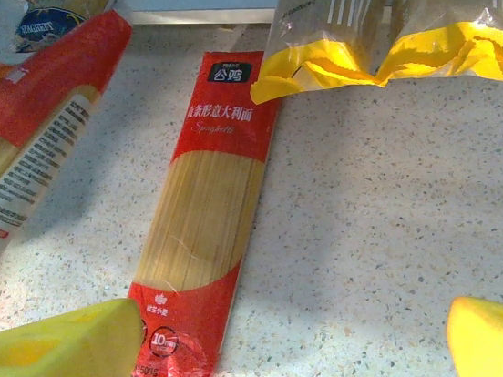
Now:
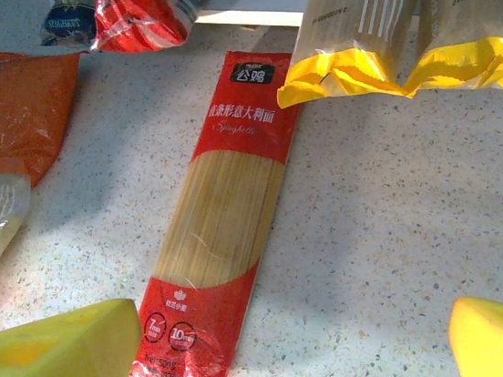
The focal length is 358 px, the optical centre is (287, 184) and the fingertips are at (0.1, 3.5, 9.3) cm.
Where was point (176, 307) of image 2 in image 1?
[156, 312]
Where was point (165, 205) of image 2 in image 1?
[146, 209]
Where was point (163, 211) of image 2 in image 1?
[144, 216]
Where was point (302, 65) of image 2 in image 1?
[273, 59]
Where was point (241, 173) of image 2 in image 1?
[220, 173]
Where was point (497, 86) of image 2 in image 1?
[471, 72]
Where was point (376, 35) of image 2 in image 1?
[346, 25]
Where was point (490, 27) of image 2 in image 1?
[459, 12]
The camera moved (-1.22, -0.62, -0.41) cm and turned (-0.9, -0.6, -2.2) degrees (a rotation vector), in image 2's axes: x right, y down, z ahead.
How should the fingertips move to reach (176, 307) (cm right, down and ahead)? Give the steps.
Match in image 1: (156, 312)
Lens distortion: small
Corrected for the turn = (156, 312) rotated by (0.9, 0.6, 2.2) degrees = (156, 300)
Parallax in x = 156 - 176 = -20 px
Pixels from centre = 156 - 287 = -131 px
Depth = (focal length × move right - pixels from centre × move ahead) / parallax = (358 × (-1.22) - (-131) × (-0.41)) / (-20) = (-436.76 - 53.71) / (-20) = -490.47 / (-20) = 24.5 cm
Right of the camera = (x - centre x) × depth / focal length = (176 - 287) × 24.5 / 358 = -7.6 cm
Down from the camera = (y - centre y) × depth / focal length = (307 - 184) × 24.5 / 358 = 8.4 cm
Offset = (right, down, depth) - fingertips = (-7.6, 8.4, 24.5) - (0.1, 3.5, 9.3) = (-7.7, 4.9, 15.2) cm
Would closing now pinch that exact spot? no
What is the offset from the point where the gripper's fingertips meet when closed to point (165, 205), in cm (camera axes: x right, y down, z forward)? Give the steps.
Match in image 1: (146, 209)
Lens distortion: small
Corrected for the turn = (146, 209) rotated by (0.9, 0.6, 2.2) degrees = (150, 198)
Parallax in x = 150 - 165 = -15 px
Pixels from centre = 150 - 287 = -137 px
Depth = (focal length × move right - pixels from centre × move ahead) / parallax = (358 × (-1.22) - (-137) × (-0.41)) / (-15) = (-436.76 - 56.17) / (-15) = -492.93 / (-15) = 32.9 cm
Right of the camera = (x - centre x) × depth / focal length = (165 - 287) × 32.9 / 358 = -11.2 cm
Down from the camera = (y - centre y) × depth / focal length = (205 - 184) × 32.9 / 358 = 1.9 cm
Offset = (right, down, depth) - fingertips = (-11.2, 1.9, 32.9) - (0.1, 3.5, 9.3) = (-11.3, -1.6, 23.6) cm
Would closing now pinch that exact spot? no
